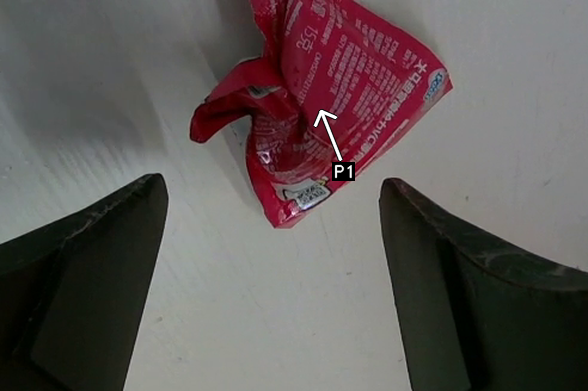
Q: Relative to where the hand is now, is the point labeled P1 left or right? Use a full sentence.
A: The point labeled P1 lies to the gripper's right.
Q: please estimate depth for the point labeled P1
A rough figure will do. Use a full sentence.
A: From the viewpoint of this photo, the point labeled P1 is 5 in away.
